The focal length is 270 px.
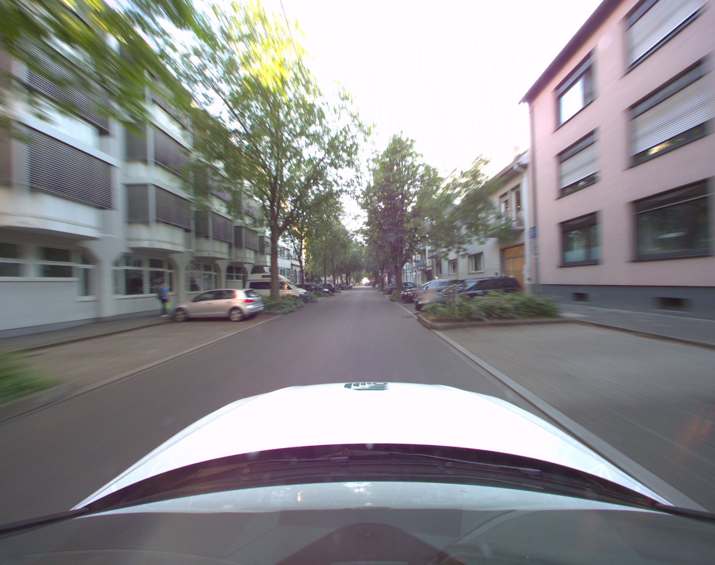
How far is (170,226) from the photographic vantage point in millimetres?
13746

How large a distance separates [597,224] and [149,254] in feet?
66.5

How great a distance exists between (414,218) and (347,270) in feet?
213

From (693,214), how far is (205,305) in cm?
1724

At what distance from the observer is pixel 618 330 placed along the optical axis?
6746 millimetres

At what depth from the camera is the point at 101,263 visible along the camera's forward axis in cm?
1134

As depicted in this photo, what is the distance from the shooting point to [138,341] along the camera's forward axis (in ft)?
26.4

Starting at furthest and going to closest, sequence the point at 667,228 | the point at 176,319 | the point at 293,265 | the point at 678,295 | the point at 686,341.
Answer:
the point at 293,265 → the point at 176,319 → the point at 667,228 → the point at 678,295 → the point at 686,341

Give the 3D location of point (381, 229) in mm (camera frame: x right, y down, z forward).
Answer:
(1631, -4422, 23521)

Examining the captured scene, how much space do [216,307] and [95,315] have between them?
15.5ft

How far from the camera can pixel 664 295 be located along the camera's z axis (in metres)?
7.78

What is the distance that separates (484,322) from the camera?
8.19 meters

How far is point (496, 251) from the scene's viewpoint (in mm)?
17862

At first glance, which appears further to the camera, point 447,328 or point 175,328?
point 175,328

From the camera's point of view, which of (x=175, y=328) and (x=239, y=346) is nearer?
(x=239, y=346)

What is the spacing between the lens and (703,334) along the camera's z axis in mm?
5504

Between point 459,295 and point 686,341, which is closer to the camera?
point 686,341

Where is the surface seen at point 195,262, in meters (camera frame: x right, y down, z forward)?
(-11.21, -1.24, 17.94)

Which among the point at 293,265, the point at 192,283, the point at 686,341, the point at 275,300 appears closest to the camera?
the point at 686,341

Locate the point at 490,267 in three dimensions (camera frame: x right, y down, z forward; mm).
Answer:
(9024, -956, 18943)

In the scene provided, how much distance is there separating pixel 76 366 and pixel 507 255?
1980 cm

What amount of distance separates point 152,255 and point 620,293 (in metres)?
20.5

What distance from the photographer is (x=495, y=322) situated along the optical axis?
26.9 ft
